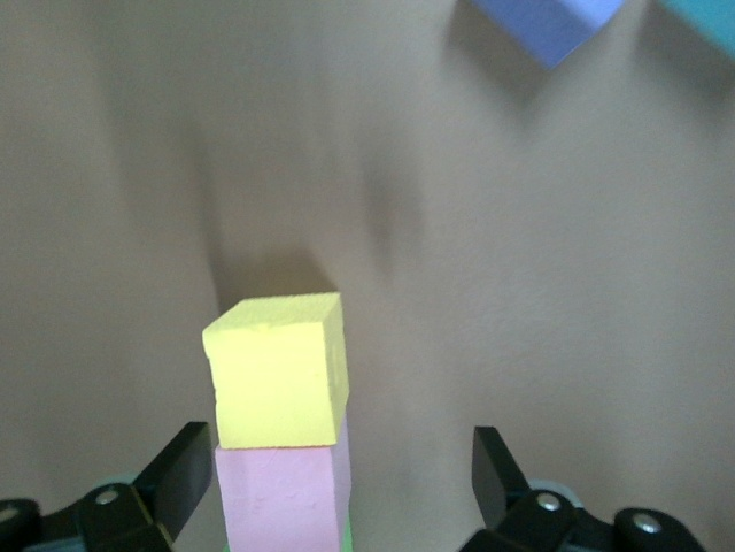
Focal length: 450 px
Tell me the distance from the viewpoint to the surface at (687, 219). (in mm) Digits only.
Answer:
236
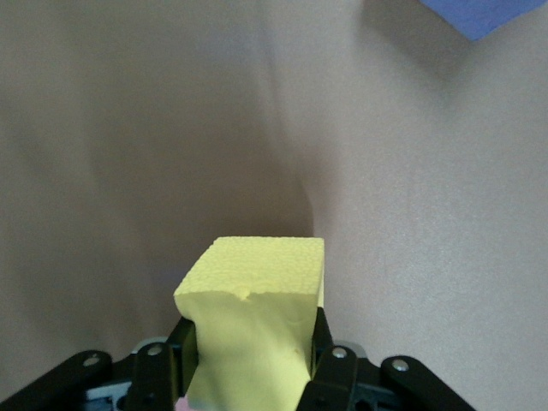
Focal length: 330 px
Tell me the distance from the viewpoint to the surface at (173, 67). (in mm) Digits only.
Answer:
180
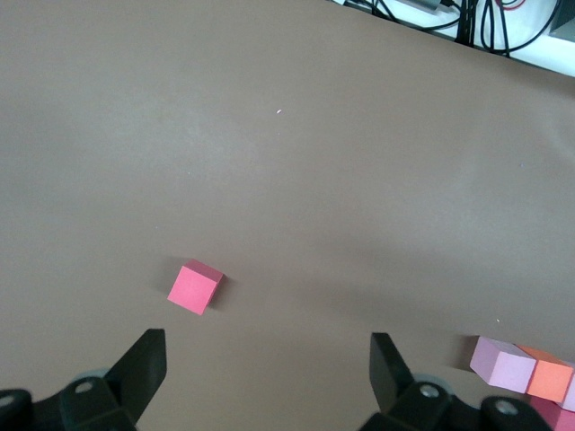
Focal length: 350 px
Tell me the distance from the viewpoint to the surface at (281, 262). (in mm) Digits only.
Answer:
598
